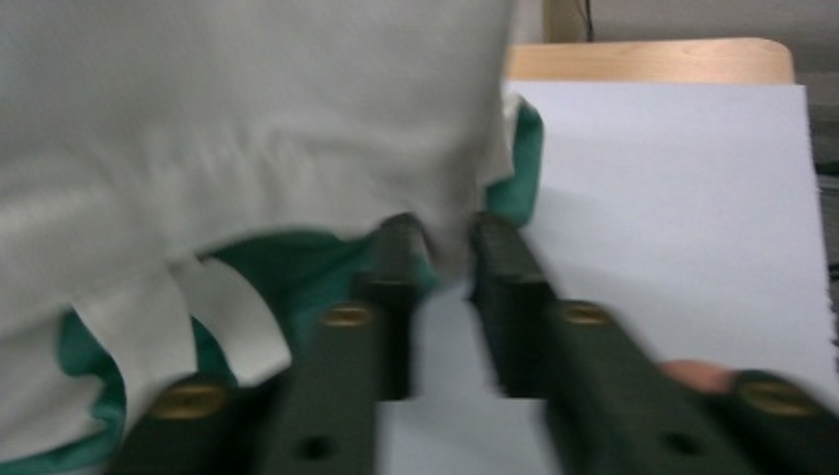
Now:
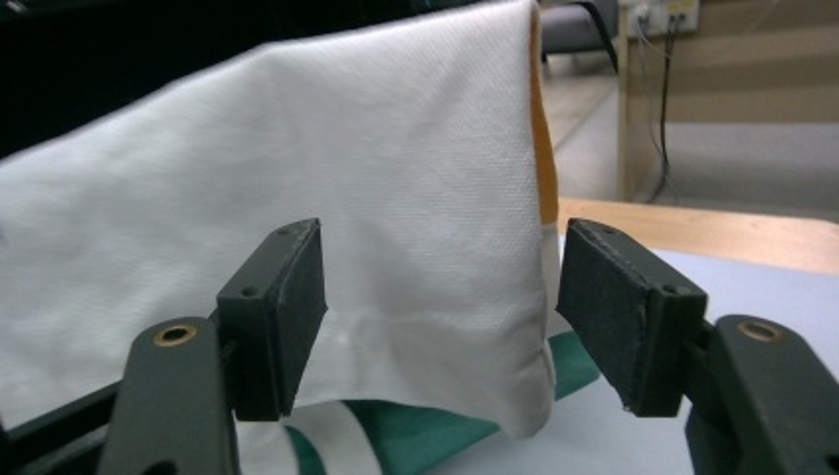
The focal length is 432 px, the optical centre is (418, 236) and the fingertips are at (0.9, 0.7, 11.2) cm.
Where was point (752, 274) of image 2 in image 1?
[686, 93]
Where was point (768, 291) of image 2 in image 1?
[700, 107]
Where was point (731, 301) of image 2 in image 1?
[664, 123]
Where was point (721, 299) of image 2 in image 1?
[654, 122]
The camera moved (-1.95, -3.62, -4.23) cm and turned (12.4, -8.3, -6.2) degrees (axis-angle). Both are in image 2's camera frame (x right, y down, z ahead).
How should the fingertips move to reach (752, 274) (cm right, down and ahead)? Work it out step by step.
Match in image 1: (686, 93)
Lens distortion: small
Without the rotation = (686, 93) rotated by (-12.4, 8.3, 6.2) degrees = (778, 216)
Disparity in y = 216 − 274 = -58 px
Pixels from centre = 216 − 236 = -20 px
Depth = (focal length × move down − pixels from centre × move ahead) ÷ disparity = (432 × (-3.62) − (-20) × (-4.23)) ÷ (-58) = (-1563.84 − 84.6) ÷ (-58) = -1648.44 ÷ (-58) = 28.4 cm
Right of the camera ≈ 22.3 cm
Down from the camera ≈ 2.5 cm
From the fingertips = (right, down, depth) − fingertips = (22.3, 2.5, 28.4) − (0.9, 0.7, 11.2) = (21.4, 1.8, 17.2) cm
Between the fingers? no
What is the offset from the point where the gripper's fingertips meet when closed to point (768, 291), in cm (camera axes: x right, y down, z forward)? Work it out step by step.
Match in image 1: (700, 107)
Lens distortion: small
Without the rotation = (700, 107) rotated by (-12.4, 8.3, 6.2) degrees = (796, 232)
Disparity in y = 232 − 291 = -59 px
Pixels from centre = 232 − 236 = -4 px
Depth = (focal length × move down − pixels from centre × move ahead) ÷ disparity = (432 × (-3.62) − (-4) × (-4.23)) ÷ (-59) = (-1563.84 − 16.92) ÷ (-59) = -1580.76 ÷ (-59) = 26.8 cm
Right of the camera ≈ 22.0 cm
Down from the camera ≈ 3.5 cm
From the fingertips = (right, down, depth) − fingertips = (22.0, 3.5, 26.8) − (0.9, 0.7, 11.2) = (21.1, 2.8, 15.6) cm
Between the fingers? no
